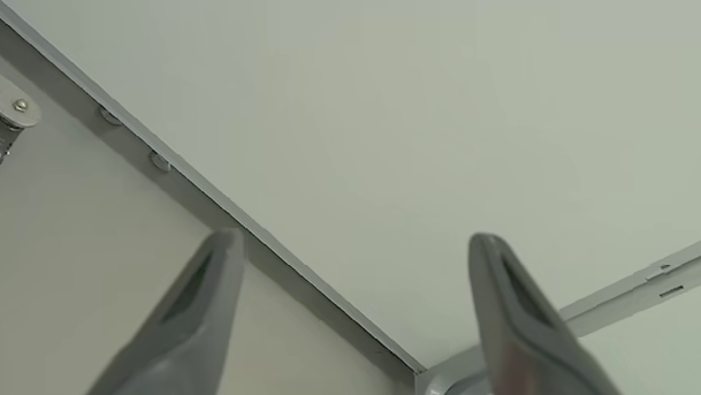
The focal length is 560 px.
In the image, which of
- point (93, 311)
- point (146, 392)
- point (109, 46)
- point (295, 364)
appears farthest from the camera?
point (295, 364)

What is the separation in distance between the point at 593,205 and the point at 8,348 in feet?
2.504

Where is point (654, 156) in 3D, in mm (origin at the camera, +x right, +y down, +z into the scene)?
(408, -55, 759)

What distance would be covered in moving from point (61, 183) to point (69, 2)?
229 mm

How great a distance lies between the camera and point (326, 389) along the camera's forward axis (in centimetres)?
90.4

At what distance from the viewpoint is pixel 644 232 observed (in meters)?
0.822

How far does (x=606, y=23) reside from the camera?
2.224 ft

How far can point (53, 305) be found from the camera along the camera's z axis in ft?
2.051

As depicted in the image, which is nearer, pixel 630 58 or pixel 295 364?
pixel 630 58

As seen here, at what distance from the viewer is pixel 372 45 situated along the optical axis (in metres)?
0.720

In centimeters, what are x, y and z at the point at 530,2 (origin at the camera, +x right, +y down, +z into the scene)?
(20.9, -22.5, 67.6)

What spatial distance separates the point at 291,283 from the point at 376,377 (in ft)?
0.814

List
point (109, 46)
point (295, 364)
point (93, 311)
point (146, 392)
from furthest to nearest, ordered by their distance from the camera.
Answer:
point (295, 364) → point (109, 46) → point (93, 311) → point (146, 392)

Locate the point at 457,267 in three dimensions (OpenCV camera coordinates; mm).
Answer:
(170, 110, 878)

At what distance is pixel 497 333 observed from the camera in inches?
3.62

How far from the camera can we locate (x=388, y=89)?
0.746 meters

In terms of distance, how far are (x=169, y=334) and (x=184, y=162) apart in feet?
2.519

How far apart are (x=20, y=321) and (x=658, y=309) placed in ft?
2.992

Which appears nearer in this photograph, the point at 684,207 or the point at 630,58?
the point at 630,58

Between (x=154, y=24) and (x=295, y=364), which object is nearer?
(x=154, y=24)

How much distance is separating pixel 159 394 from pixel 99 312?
26.03 inches

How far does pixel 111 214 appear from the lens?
0.774m

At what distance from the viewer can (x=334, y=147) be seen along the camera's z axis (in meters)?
0.793
